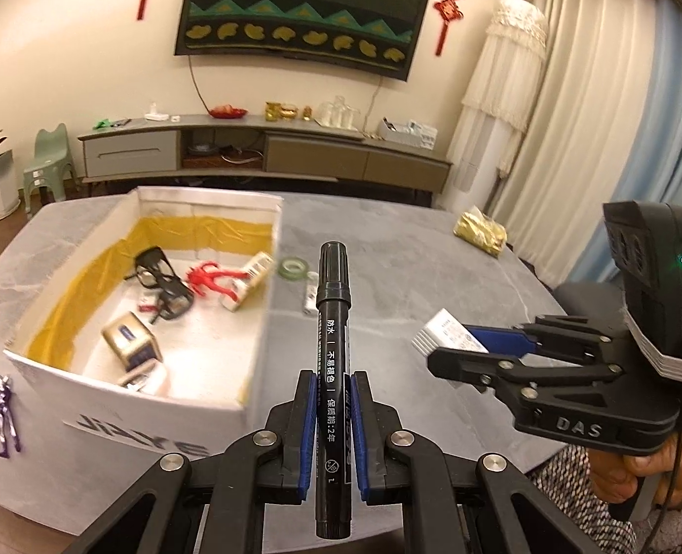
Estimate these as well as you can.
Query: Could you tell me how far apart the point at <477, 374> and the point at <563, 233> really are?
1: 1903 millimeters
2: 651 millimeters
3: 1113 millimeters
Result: 1
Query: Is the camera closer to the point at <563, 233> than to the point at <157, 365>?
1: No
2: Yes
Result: 1
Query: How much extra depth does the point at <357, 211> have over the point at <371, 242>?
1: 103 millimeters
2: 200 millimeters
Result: 1
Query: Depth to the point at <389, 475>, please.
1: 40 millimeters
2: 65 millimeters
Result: 2
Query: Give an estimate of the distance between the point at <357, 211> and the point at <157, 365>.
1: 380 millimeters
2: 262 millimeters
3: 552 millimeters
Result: 3
